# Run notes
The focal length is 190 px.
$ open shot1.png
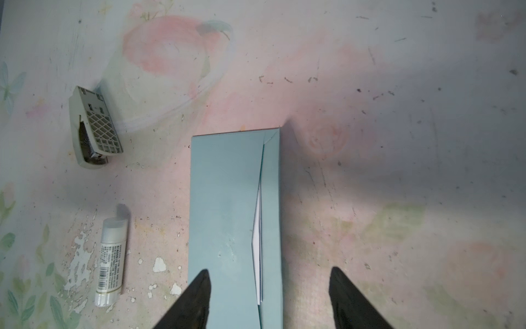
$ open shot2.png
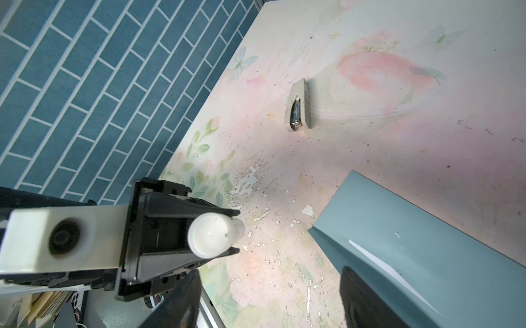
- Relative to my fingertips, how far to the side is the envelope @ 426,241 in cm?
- Looks like 20.4 centimeters right.
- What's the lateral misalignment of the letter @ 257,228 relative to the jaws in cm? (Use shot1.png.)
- 0.8 centimeters left, approximately.
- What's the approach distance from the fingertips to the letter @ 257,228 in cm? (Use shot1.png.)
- 8.8 centimeters forward.
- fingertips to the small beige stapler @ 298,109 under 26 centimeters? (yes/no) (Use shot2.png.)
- No
